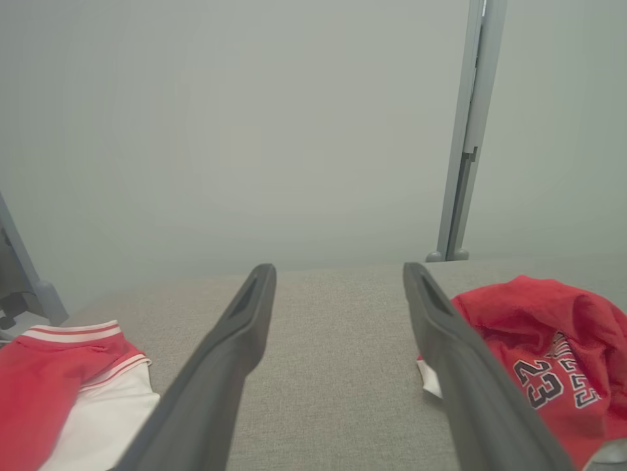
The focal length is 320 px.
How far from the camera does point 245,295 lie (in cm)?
9.2

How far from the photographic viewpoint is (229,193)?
0.689 m

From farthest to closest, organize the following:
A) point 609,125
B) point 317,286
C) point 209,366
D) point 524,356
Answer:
point 609,125, point 317,286, point 524,356, point 209,366

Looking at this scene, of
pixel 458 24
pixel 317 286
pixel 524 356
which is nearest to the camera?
pixel 524 356

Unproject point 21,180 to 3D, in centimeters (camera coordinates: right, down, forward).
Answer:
(-56.3, -10.7, 64.8)

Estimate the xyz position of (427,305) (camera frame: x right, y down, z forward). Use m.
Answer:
(0.030, 0.019, 0.083)

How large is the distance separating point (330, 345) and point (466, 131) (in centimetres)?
57.2

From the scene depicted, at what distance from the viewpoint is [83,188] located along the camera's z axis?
26.17 inches

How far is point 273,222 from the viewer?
2.369ft

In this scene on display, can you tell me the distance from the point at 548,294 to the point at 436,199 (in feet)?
1.743

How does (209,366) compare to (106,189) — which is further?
(106,189)

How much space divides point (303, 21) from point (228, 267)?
529 mm

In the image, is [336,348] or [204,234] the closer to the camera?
[336,348]

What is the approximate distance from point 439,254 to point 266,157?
1.563 ft

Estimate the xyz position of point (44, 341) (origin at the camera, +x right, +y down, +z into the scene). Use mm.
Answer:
(-270, 107, 339)

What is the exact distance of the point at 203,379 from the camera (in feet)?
0.220

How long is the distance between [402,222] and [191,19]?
0.574 metres

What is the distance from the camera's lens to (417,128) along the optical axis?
0.654 m

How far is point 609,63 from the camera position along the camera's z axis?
0.596 meters

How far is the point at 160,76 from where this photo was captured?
0.589 m

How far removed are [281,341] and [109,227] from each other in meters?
0.544

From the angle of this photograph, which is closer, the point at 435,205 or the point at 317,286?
the point at 317,286

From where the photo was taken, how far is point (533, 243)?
2.567 feet
